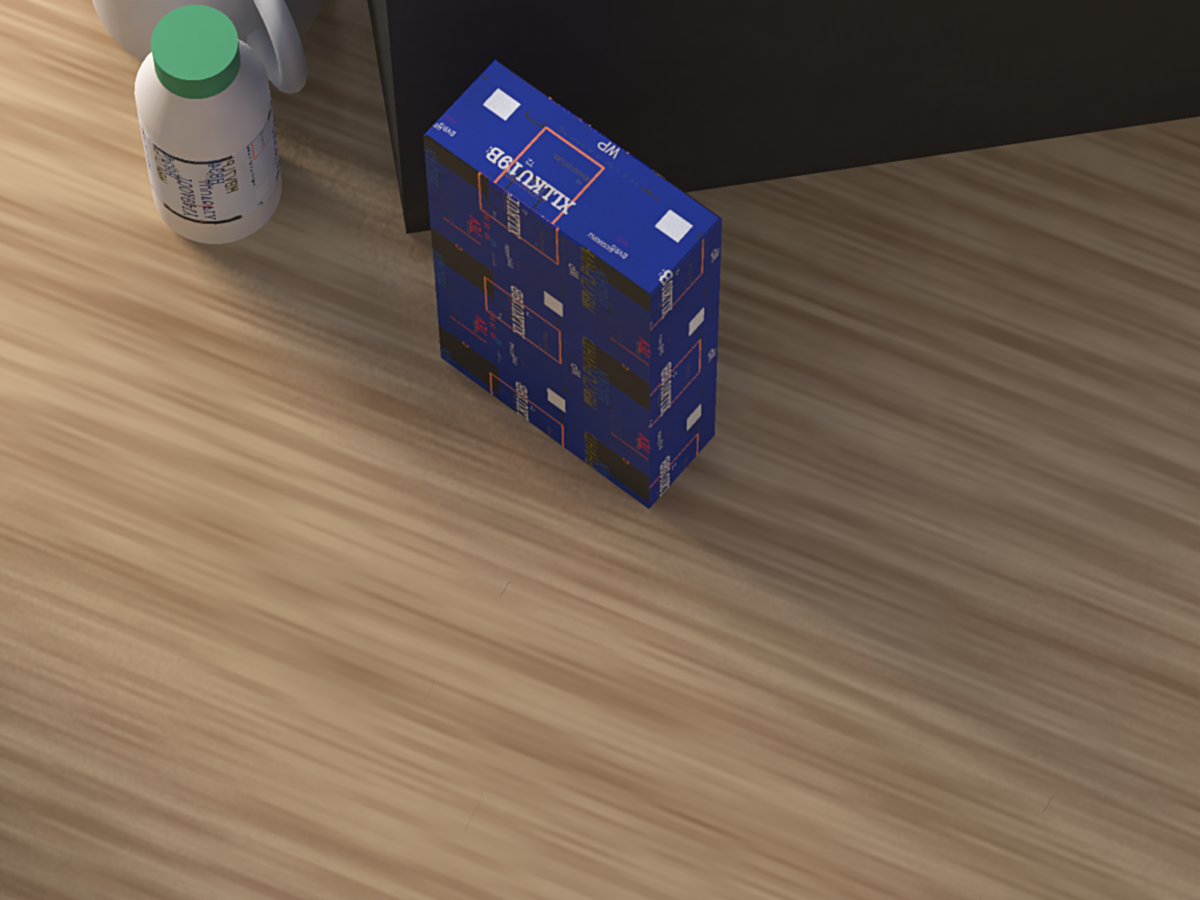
Question: Along the viewing direction, how far away is the spot at (527, 17)? Answer in a sentence.
Answer: Measured from the camera, the spot at (527, 17) is 1.64m away.

Question: Report the depth value at the bottle @ (207, 128). Answer in a sentence.
Answer: The distance between the lens and the bottle @ (207, 128) is 1.69m.

Question: Tell me how far into the scene the box @ (574, 282) sits, measured from the camera. Answer in a sentence.
Answer: The estimated depth of the box @ (574, 282) from the camera is 1.60m.

Question: How far does the spot at (177, 44) lie from the point of view of this shot? Answer in a sentence.
Answer: The photo places the spot at (177, 44) at a depth of 1.68m.

Question: At what distance from the camera does the spot at (987, 61) appear? Answer in a sentence.
Answer: Seen from the camera, the spot at (987, 61) lies at a depth of 1.72m.

Question: How far into the scene is the spot at (456, 789), counting from the camera? Answer in a sentence.
Answer: Seen from the camera, the spot at (456, 789) lies at a depth of 1.67m.

Question: How much is the distance from the bottle @ (207, 128) to the box @ (574, 282)? Answer in a sentence.
Answer: As the crow flies, the bottle @ (207, 128) to the box @ (574, 282) is 0.17m.

